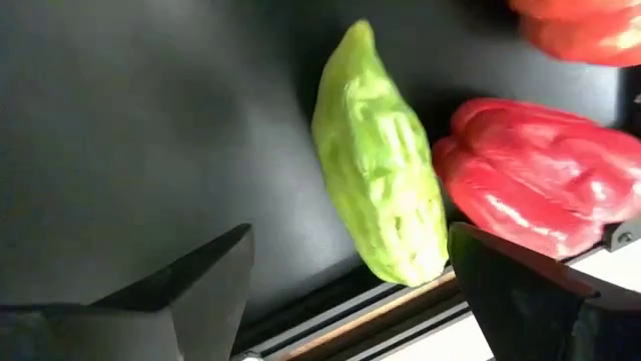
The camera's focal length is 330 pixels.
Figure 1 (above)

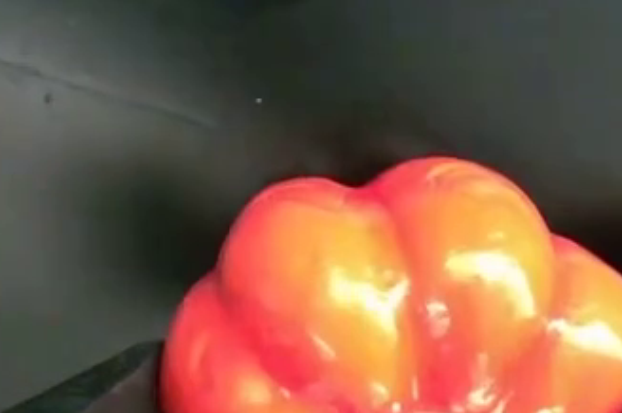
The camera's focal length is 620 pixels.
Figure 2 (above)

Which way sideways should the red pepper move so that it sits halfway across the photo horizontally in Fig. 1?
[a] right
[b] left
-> [b]
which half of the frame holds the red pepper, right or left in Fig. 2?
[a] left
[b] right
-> [b]
